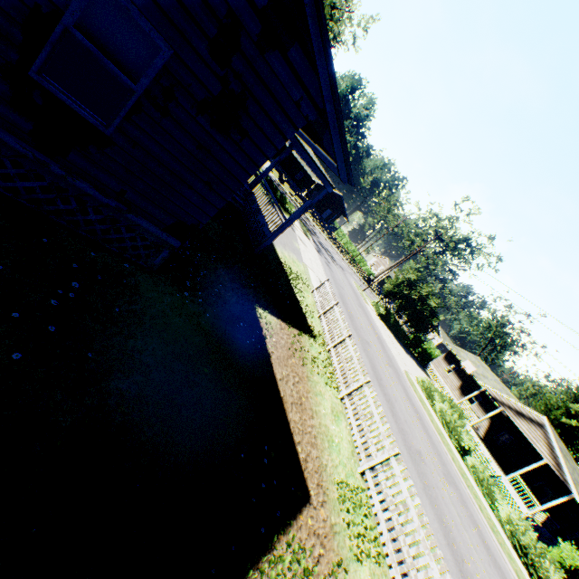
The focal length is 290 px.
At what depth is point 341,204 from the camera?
2285 inches

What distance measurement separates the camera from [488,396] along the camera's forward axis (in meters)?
33.8

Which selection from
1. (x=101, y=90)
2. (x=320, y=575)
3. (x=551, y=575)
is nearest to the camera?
(x=320, y=575)

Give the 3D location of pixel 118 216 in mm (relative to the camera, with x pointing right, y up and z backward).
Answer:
(-3215, 1373, -5457)

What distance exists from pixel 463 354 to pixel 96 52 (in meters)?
46.7

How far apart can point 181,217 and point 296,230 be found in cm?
2228

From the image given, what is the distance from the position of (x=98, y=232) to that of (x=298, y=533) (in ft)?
21.6

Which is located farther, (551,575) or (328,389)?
(551,575)

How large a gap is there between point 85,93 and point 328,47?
6.65 meters

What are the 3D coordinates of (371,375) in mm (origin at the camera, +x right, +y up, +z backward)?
(4415, -4658, -15609)

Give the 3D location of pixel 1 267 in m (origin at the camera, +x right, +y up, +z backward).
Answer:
(-3.83, 0.29, -3.85)

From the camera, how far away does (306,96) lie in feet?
16.1

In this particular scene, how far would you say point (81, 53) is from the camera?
29.0ft

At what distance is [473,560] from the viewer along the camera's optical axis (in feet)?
34.6

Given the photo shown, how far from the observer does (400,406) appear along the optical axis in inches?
641

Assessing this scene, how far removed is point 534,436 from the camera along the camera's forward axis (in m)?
24.8

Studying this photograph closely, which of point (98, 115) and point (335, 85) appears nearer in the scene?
point (335, 85)

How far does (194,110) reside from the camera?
4.60m

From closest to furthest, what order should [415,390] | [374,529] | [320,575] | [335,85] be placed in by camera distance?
[335,85], [320,575], [374,529], [415,390]

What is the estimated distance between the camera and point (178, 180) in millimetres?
5246

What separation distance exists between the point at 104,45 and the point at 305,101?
1097 cm

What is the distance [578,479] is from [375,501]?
30862 mm

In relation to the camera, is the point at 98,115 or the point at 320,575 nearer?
the point at 320,575
